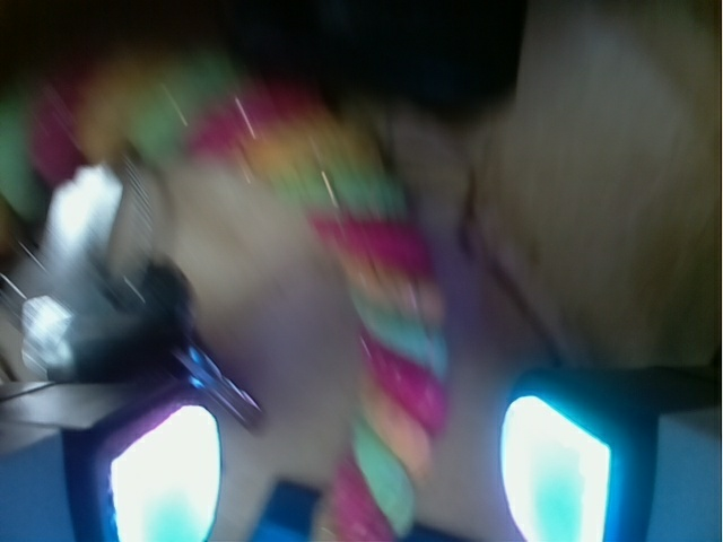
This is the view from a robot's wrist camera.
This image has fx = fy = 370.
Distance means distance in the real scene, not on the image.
### Distance from the point at x=106, y=29 to the point at x=506, y=192? Round it.
Roughly 8 cm.

### Does the point at x=106, y=29 lie beyond 10 cm of the camera? (yes/no)
No.

### Checking: how far is the point at x=109, y=134 from my camera right now? Round it.
Roughly 7 cm.

